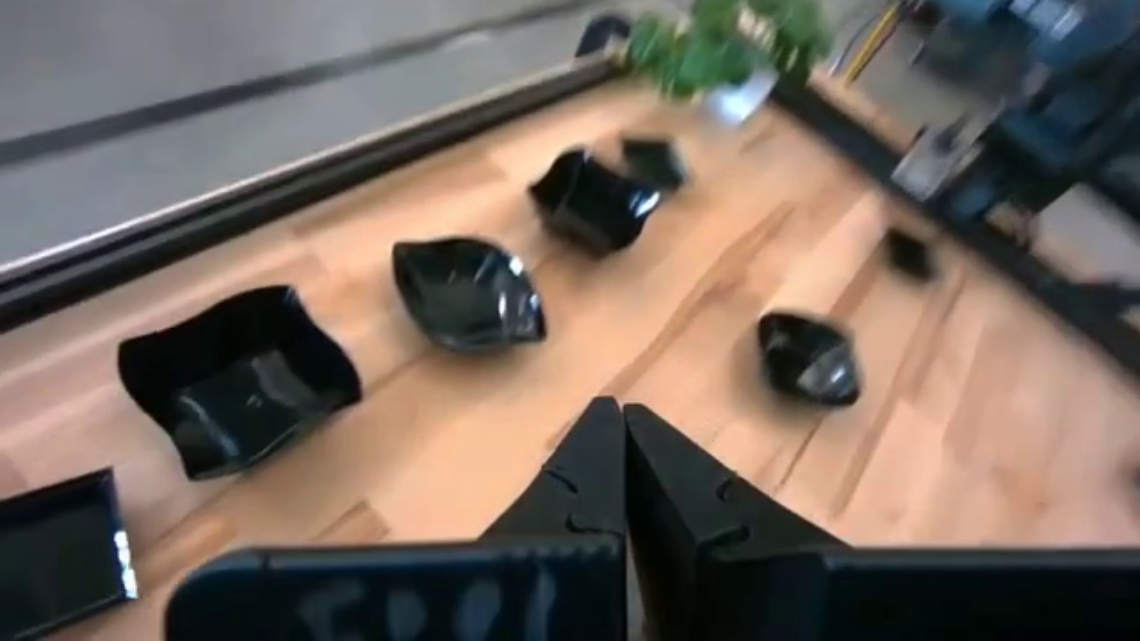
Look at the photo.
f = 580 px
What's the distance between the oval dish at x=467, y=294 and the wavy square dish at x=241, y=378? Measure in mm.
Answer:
119
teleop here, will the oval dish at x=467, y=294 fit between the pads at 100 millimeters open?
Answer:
Yes.
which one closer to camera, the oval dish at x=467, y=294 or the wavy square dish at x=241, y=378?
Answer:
wavy square dish
